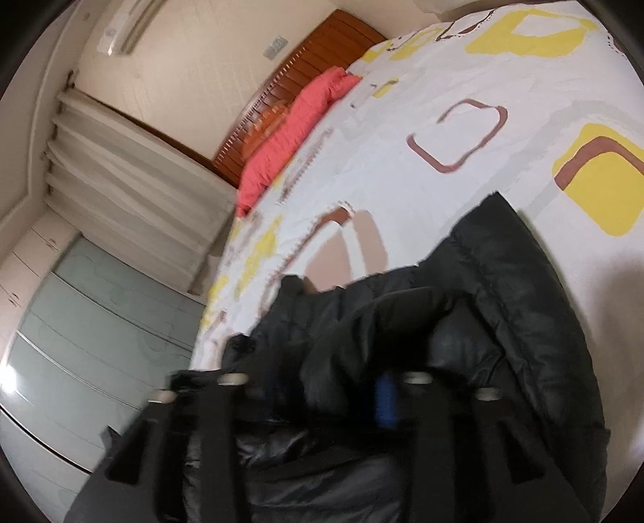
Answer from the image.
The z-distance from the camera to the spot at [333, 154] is 480 mm.
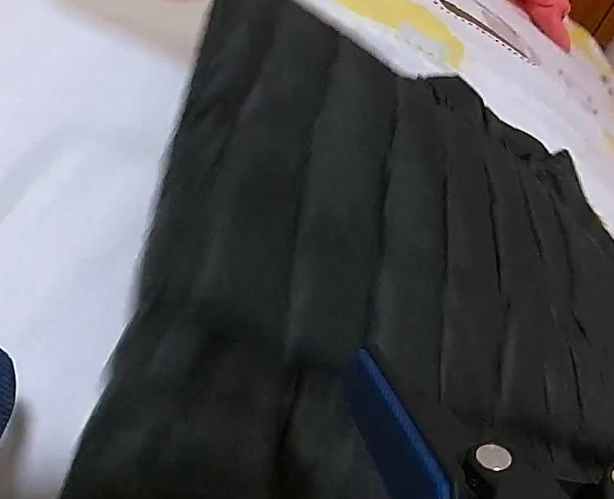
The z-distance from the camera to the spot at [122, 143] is 222 mm.
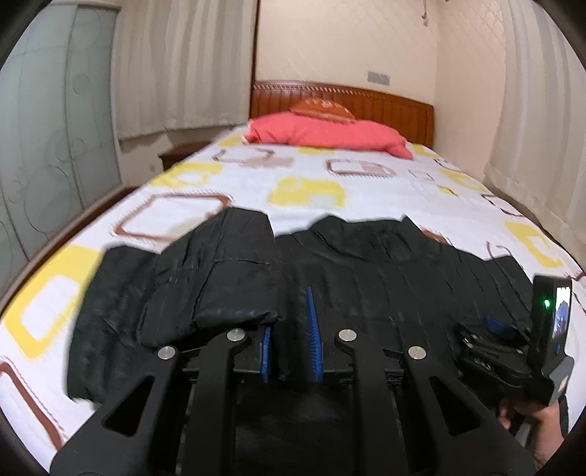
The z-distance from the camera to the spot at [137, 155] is 1597 mm.
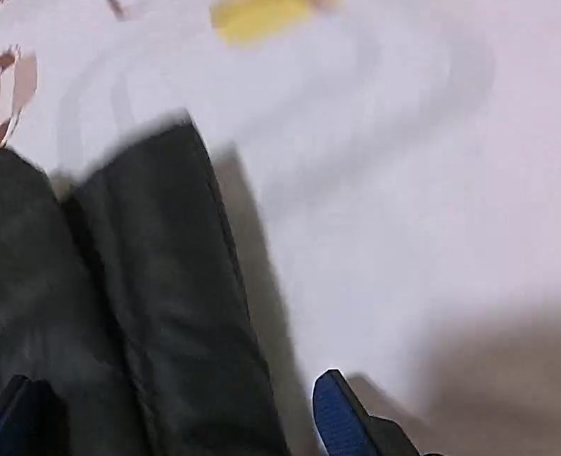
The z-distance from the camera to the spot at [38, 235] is 148 mm.
